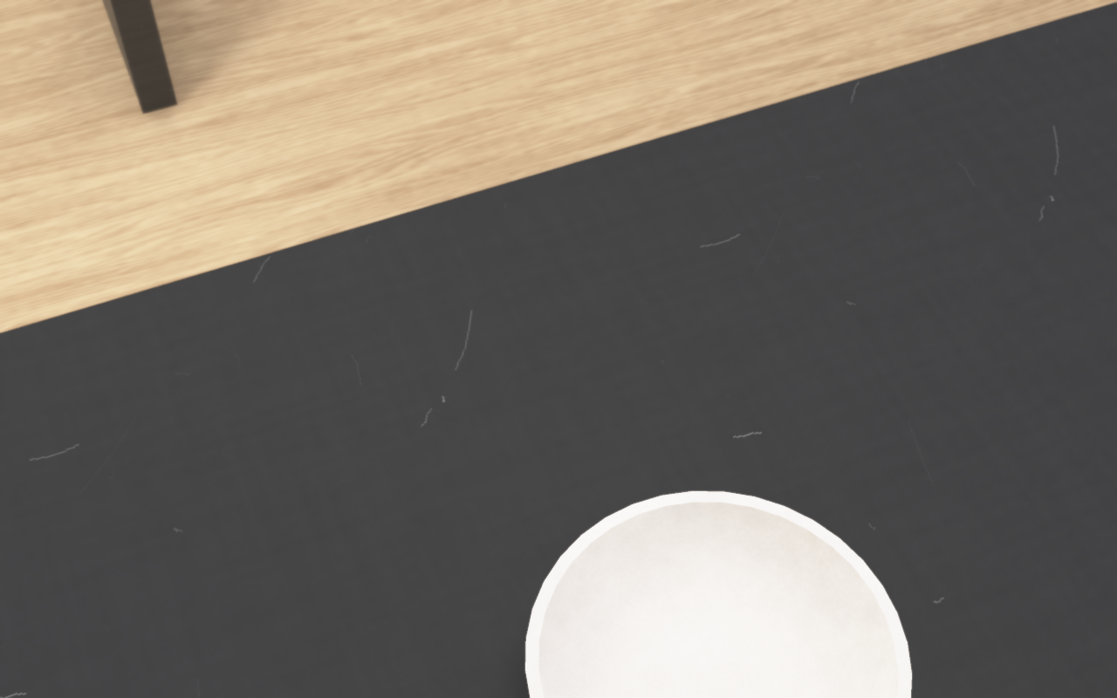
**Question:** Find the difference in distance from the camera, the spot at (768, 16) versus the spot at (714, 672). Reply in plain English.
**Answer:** The depth gap between the spot at (714, 672) and the farther spot at (768, 16) is 1.203 metres.

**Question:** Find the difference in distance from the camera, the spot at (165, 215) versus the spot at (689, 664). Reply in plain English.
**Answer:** The depth gap between the spot at (689, 664) and the farther spot at (165, 215) is 1.028 metres.

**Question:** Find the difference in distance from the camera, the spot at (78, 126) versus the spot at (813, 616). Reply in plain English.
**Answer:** The depth gap between the spot at (813, 616) and the farther spot at (78, 126) is 1.090 metres.

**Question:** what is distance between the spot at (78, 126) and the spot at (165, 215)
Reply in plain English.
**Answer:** The distance from the spot at (78, 126) to the spot at (165, 215) is 0.150 metres.

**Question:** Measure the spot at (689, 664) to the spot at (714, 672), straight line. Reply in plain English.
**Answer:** The real-world distance between the spot at (689, 664) and the spot at (714, 672) is approximately 0.006 metres.

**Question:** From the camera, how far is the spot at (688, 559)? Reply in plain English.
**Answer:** The camera is separated from the spot at (688, 559) by 0.368 metres.

